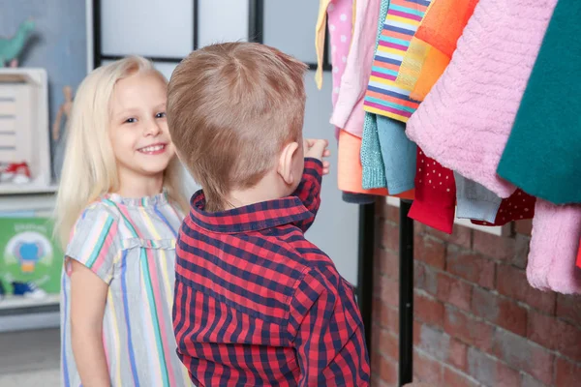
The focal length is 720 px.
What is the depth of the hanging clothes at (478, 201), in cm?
100.5
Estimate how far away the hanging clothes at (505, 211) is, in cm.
104.4
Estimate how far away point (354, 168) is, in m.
1.27
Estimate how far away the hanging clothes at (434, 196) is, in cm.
110.5
